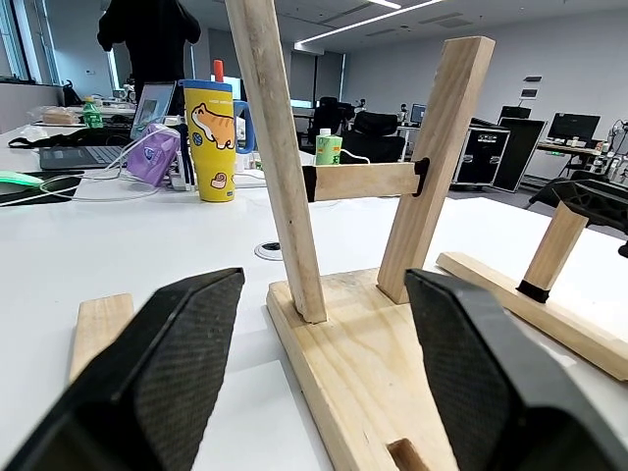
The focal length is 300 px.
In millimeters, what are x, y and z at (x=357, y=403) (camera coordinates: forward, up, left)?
(172, -85, -22)

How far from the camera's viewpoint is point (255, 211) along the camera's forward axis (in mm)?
562

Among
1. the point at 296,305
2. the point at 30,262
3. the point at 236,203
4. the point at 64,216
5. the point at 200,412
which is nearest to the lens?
the point at 200,412

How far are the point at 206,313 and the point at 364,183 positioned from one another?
0.586ft

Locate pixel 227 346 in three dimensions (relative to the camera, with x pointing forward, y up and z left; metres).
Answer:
(0.087, -0.027, 0.027)

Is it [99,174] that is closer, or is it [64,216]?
[64,216]

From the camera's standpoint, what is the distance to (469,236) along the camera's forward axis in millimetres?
517

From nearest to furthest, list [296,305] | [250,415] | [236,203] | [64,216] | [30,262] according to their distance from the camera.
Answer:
1. [250,415]
2. [296,305]
3. [30,262]
4. [64,216]
5. [236,203]

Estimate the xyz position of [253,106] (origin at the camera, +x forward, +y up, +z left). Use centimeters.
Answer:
(17.8, 9.0, 4.0)

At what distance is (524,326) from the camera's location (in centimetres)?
29.0

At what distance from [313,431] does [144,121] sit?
1.087 m

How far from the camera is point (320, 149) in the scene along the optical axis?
0.758 meters

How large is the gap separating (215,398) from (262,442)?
0.369ft

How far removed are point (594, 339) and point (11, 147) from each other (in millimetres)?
1468

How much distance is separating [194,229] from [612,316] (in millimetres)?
541

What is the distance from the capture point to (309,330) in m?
0.226

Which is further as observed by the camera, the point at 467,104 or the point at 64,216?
the point at 64,216

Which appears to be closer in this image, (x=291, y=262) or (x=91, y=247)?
(x=291, y=262)

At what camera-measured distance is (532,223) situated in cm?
61.4

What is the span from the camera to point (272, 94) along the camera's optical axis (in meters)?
0.167

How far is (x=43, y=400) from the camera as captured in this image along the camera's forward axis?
17.8 centimetres

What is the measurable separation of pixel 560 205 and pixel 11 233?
64.2 cm

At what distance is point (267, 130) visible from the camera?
0.174 m
